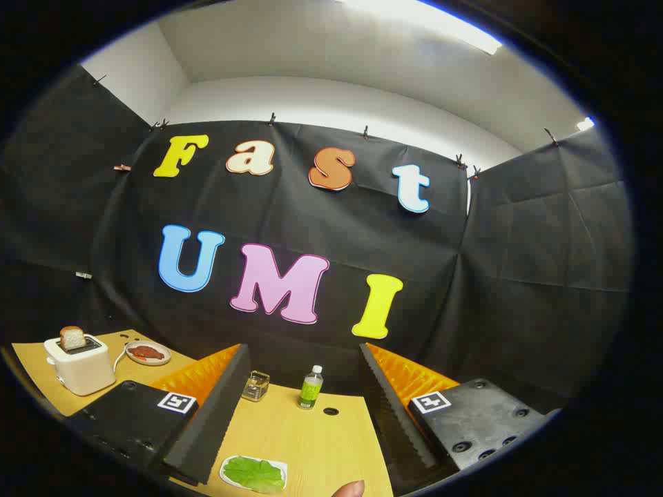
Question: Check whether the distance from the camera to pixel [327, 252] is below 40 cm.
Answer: No

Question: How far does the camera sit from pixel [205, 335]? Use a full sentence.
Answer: Measured from the camera, pixel [205, 335] is 76.5 cm away.

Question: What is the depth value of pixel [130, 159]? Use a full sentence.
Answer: The camera sees pixel [130, 159] at a depth of 81.7 cm.

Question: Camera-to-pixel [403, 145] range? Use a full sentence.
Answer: Looking through the camera, pixel [403, 145] is about 98.4 cm away.

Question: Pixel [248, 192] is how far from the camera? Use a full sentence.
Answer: From where the picture was taken, pixel [248, 192] is about 87.3 cm away.

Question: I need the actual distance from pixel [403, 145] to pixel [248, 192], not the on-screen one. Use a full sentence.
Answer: The vector from pixel [403, 145] to pixel [248, 192] has a length of 78.7 cm.

